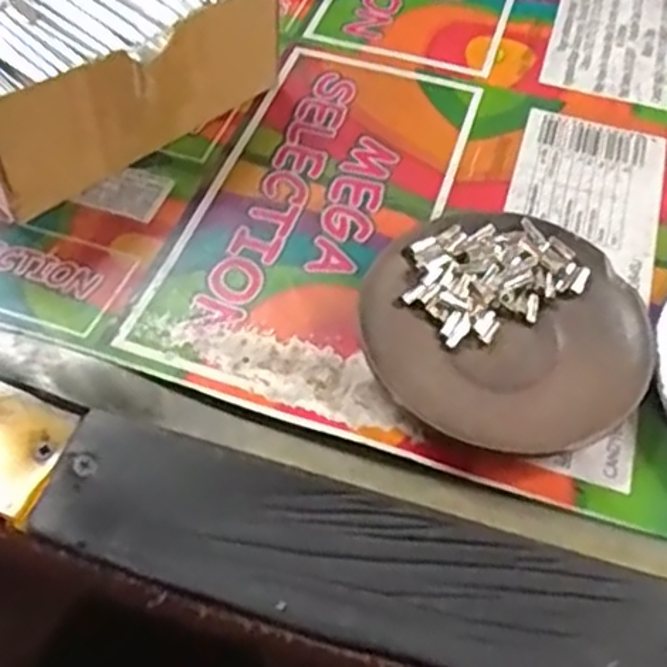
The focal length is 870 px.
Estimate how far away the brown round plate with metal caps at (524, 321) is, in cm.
36.0
